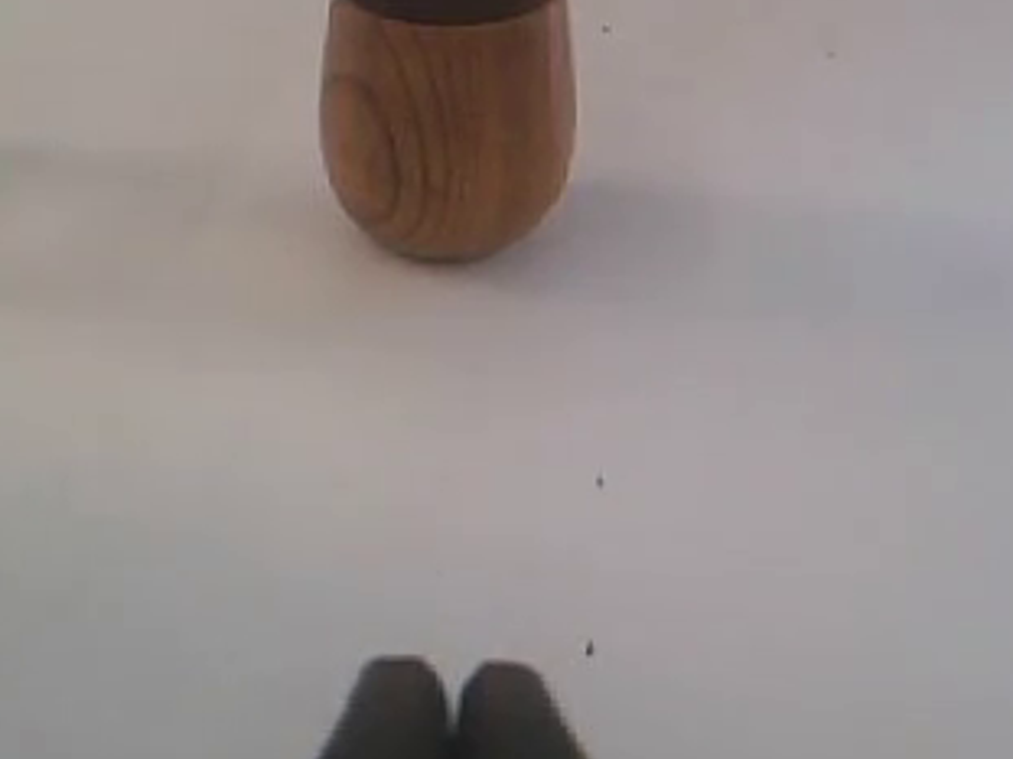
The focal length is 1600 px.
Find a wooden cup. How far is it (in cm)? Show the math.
Position in the image: (441, 99)
Edge pixels: (320, 100), (574, 100)
Apparent size = 574 - 320 = 254 px
True size ~ 7.7 cm
Depth = focal length * true size / apparent size = 1600 * 7.7 / 254 = 48.5 cm
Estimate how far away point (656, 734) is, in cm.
34.9
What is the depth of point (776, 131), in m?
0.586
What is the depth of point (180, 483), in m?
0.420
